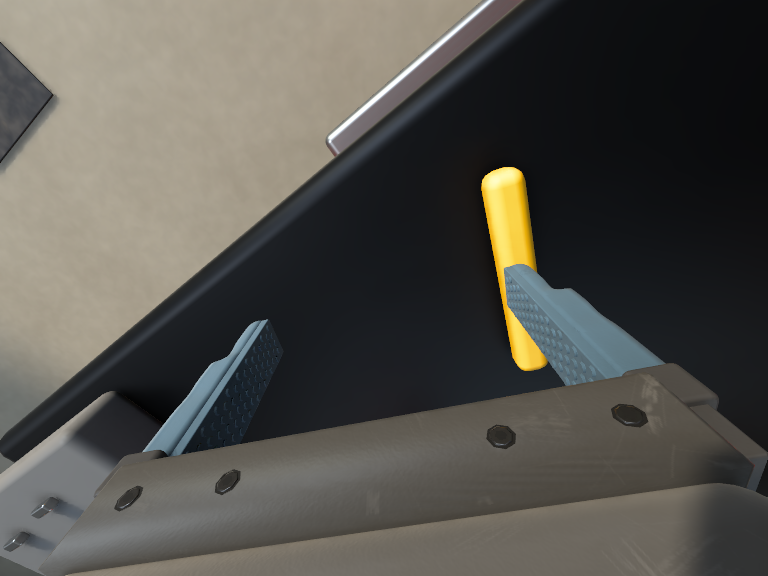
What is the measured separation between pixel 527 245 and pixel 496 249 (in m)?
0.017

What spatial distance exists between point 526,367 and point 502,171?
132 mm

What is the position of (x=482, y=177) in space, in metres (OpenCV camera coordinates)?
(0.058, -0.065, 0.189)

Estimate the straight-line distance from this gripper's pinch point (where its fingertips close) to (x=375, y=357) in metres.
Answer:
0.101

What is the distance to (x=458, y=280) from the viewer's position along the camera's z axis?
0.712 ft

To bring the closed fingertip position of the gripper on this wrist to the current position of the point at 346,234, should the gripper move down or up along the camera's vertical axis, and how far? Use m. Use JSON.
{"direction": "up", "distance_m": 0.045}

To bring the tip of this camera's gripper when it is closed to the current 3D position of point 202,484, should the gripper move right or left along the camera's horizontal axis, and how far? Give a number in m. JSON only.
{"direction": "left", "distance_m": 0.036}

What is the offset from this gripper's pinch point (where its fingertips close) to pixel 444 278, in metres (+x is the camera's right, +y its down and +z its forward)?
(0.040, -0.018, 0.064)

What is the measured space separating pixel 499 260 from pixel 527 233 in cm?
2.2

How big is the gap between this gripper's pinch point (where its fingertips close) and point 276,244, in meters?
0.098

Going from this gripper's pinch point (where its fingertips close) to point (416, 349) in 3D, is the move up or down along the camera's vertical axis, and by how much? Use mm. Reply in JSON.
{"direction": "down", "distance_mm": 35}

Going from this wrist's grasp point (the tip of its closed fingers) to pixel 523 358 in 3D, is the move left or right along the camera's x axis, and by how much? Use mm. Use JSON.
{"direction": "right", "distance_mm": 94}

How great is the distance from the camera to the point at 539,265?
212mm

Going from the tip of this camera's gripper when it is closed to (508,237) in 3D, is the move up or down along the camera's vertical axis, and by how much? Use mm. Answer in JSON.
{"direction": "up", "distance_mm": 40}

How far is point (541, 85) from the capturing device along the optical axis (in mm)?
170

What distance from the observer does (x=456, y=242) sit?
0.206m

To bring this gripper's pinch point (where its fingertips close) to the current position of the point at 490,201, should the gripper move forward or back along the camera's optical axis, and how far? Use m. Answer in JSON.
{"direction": "forward", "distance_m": 0.025}

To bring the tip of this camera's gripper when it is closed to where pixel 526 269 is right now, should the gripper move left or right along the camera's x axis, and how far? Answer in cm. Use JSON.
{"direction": "right", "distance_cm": 5.8}

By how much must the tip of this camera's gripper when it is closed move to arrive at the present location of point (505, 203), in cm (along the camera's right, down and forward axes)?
(6.5, -5.7, 2.2)

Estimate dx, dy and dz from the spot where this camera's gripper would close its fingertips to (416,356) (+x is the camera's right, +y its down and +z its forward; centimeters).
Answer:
(2.3, 4.1, 9.1)
